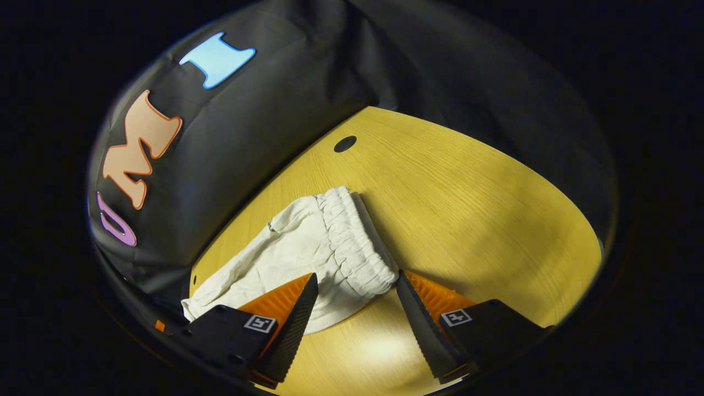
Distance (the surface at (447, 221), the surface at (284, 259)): 20 cm.
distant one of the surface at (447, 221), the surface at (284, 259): The surface at (284, 259).
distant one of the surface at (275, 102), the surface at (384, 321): The surface at (275, 102).
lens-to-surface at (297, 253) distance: 20 cm.
